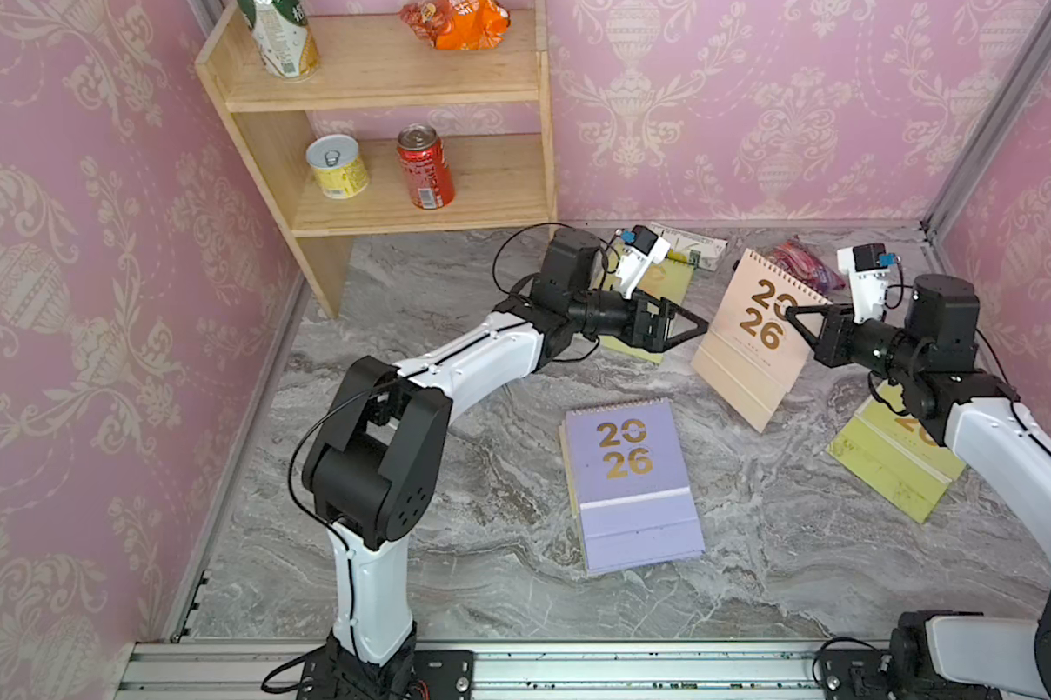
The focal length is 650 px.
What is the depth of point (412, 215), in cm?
94.8
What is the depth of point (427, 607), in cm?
81.6
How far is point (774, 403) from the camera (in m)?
0.88
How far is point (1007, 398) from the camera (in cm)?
60.4
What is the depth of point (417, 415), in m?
0.51
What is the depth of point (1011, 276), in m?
1.06
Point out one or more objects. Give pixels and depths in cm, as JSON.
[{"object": "purple calendar", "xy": [634, 504], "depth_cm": 85.5}, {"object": "orange snack bag", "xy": [475, 20], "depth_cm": 77.9}, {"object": "red soda can", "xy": [427, 164], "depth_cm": 88.3}, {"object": "green and white can", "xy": [269, 1], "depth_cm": 71.1}, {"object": "yellow tin can", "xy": [337, 162], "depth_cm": 93.9}, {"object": "wooden two-tier shelf", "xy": [364, 63], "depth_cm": 82.1}]
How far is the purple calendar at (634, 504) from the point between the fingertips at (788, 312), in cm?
32.5
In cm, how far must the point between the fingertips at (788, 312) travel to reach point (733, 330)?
9.0
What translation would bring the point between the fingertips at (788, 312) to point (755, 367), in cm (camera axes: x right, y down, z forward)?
-3.3, 7.7, 4.1
